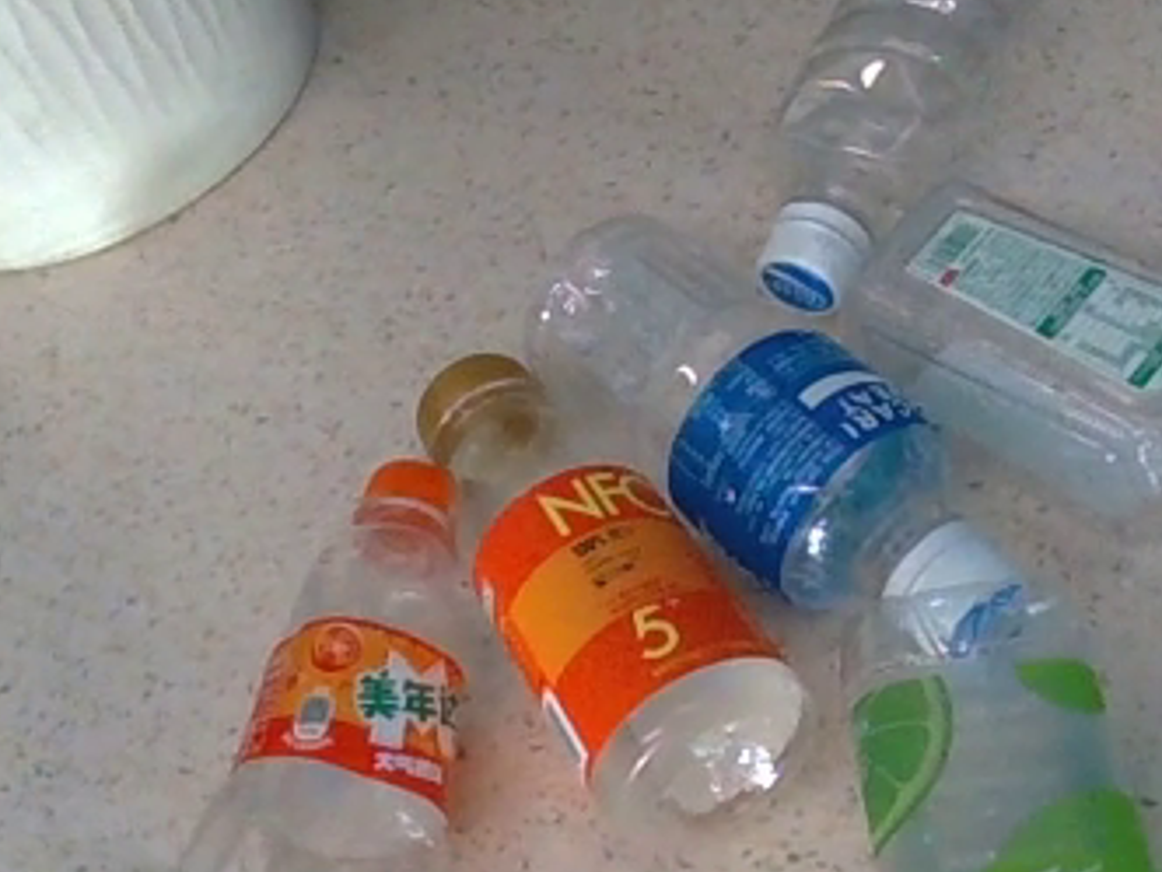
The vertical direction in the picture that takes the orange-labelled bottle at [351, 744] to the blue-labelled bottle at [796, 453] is up.
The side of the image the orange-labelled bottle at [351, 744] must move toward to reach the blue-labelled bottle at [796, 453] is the right.
